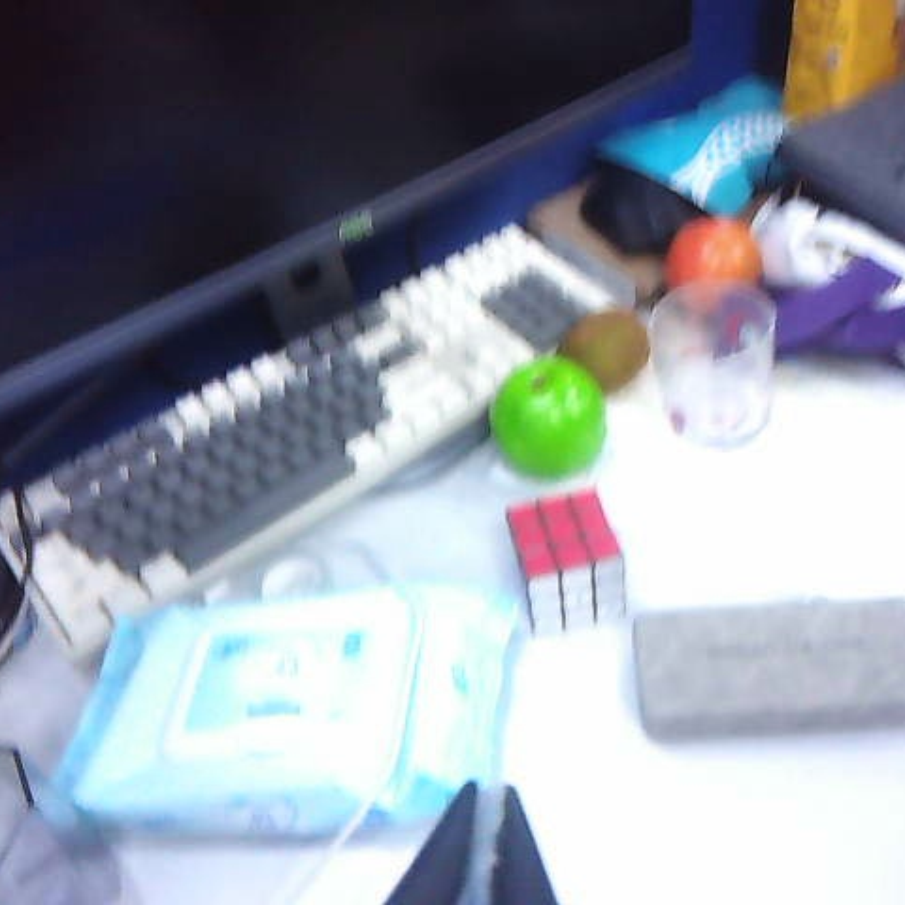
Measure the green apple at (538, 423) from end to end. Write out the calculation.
True size ~ 7.7 cm
Endpoints: (498, 444), (602, 392)
Size in the image = sqrt((602 - 498)**2 + (444 - 392)**2) = 116 px
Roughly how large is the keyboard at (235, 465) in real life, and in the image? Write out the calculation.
True size ~ 43.5 cm
Endpoints: (28, 588), (570, 267)
Size in the image = sqrt((570 - 28)**2 + (588 - 267)**2) = 630 px
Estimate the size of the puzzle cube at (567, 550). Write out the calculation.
True size ~ 7.8 cm
Endpoints: (554, 496), (585, 624)
Size in the image = sqrt((585 - 554)**2 + (624 - 496)**2) = 132 px
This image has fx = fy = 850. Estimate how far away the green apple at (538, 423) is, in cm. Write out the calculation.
Depth = focal length * true size / size in the image = 850 * 7.7 / 116 = 56.4 cm
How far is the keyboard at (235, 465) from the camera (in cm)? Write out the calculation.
Depth = focal length * true size / size in the image = 850 * 43.5 / 630 = 58.7 cm
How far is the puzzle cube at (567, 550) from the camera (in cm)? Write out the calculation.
Depth = focal length * true size / size in the image = 850 * 7.8 / 132 = 50.2 cm
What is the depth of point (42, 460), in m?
0.572
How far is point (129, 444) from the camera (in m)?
0.573
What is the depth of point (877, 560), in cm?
51.6
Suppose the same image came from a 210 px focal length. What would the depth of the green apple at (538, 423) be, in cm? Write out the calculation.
Depth = focal length * true size / size in the image = 210 * 7.7 / 116 = 13.9 cm
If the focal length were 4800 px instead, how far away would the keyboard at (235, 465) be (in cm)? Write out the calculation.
Depth = focal length * true size / size in the image = 4800 * 43.5 / 630 = 331.4 cm
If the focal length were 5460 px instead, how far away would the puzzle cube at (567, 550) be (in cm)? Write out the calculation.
Depth = focal length * true size / size in the image = 5460 * 7.8 / 132 = 322.6 cm
